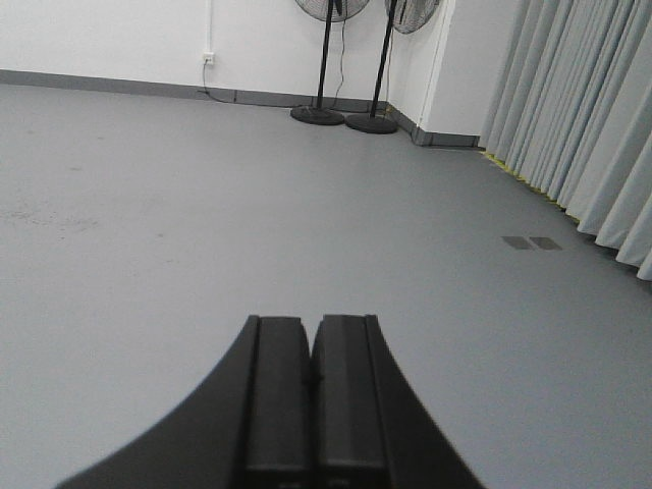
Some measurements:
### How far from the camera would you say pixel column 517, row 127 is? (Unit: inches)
Approximately 118.1 in

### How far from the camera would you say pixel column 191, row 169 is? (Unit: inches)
Approximately 98.3 in

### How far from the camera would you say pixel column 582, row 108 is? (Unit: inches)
Approximately 94.8 in

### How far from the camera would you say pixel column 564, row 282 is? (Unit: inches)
Approximately 77.9 in

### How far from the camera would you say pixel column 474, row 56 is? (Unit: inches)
Approximately 121.4 in

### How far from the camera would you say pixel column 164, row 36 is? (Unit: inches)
Approximately 134.2 in

